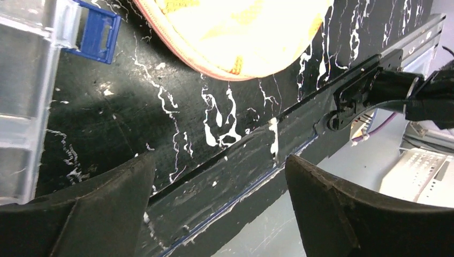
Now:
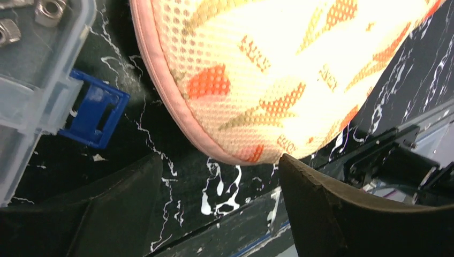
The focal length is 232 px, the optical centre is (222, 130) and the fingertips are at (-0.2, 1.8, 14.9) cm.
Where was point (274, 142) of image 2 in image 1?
[252, 51]
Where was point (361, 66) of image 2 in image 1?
out of view
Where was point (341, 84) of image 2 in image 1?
out of view
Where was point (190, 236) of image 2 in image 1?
[203, 169]
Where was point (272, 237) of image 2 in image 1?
[279, 169]
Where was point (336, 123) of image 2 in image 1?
[304, 31]
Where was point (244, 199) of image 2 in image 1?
[244, 130]
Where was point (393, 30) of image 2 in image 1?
out of view
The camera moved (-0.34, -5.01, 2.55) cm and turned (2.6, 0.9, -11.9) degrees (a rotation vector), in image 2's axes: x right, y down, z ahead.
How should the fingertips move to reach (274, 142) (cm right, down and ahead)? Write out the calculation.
In image 1: (252, 51)
Lens distortion: small
Corrected for the turn = (252, 51) rotated by (-2.6, -0.9, 11.9) degrees = (262, 70)
Disparity in y = 70 - 142 = -72 px
Pixels from centre = 70 - 130 = -60 px
Depth = (focal length * move down - pixels from centre * move ahead) / disparity = (232 * (-5.01) - (-60) * 2.55) / (-72) = (-1162.32 - (-153)) / (-72) = -1009.32 / (-72) = 14.0 cm
Right of the camera = (x - centre x) * depth / focal length = (274 - 222) * 14.0 / 232 = 3.1 cm
Down from the camera = (y - centre y) * depth / focal length = (142 - 130) * 14.0 / 232 = 0.7 cm
From the fingertips = (right, down, depth) - fingertips = (3.1, 0.7, 14.0) - (-0.2, 1.8, 14.9) = (3.3, -1.1, -0.9) cm
If I closed now, would that point be between the fingertips? maybe
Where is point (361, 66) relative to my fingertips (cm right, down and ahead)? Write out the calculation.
In image 1: out of view, so can't triangulate
Depth ~ 14.2 cm
Right of the camera = (x - centre x) * depth / focal length = (361 - 222) * 14.2 / 232 = 8.5 cm
Down from the camera = (y - centre y) * depth / focal length = (66 - 130) * 14.2 / 232 = -3.9 cm
From the fingertips = (right, down, depth) - fingertips = (8.5, -3.9, 14.2) - (-0.2, 1.8, 14.9) = (8.7, -5.7, -0.7) cm
If I closed now, would that point be between the fingertips? no
